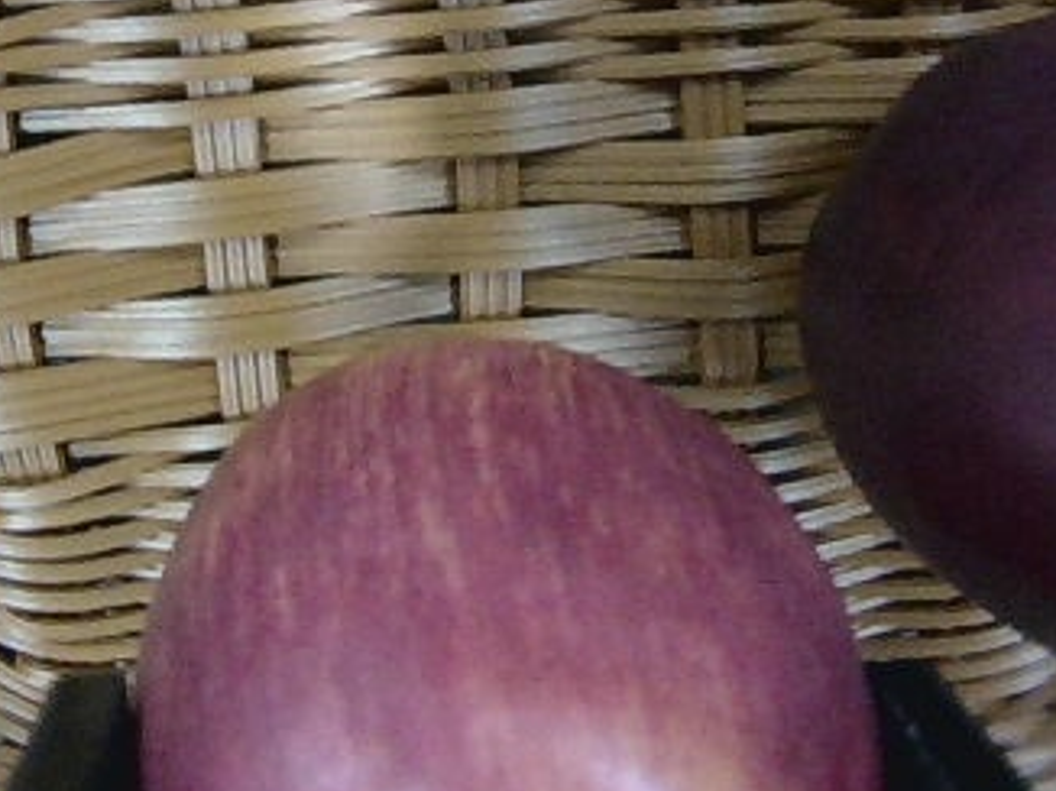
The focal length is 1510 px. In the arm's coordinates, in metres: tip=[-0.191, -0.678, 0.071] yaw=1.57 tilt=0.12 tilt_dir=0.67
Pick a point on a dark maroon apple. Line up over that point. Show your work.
Dark maroon apple: at (503, 685)
Where the gripper would land: (429, 506)
Gap right in the picture ≈ -0.004 m
Gap up in the picture ≈ 0.030 m, after correcting for the viewing angle (in raw pixels, the point is below the landing spot)
Picture right, in the arm's axes = (cos(yaw), sin(yaw)) = (cos(1.57), sin(1.57)) = (0.001, 1.000)
Picture up, in the arm's axes = (-sin(yaw), cos(yaw)) = (-1.000, 0.001)
Move = gap right × picture right + gap up × picture up = -0.004 × (0.001, 1.000) + 0.030 × (-1.000, 0.001) = (-0.030, -0.004) m
New position = tip + move = (-0.191, -0.678) + (-0.030, -0.004) = (-0.221, -0.682) m
Distance to move = √((-0.030)² + (-0.004)²) = 0.030 m
Lined up already (within 0.02 m)? 0.030 ≥ 0.02, so no
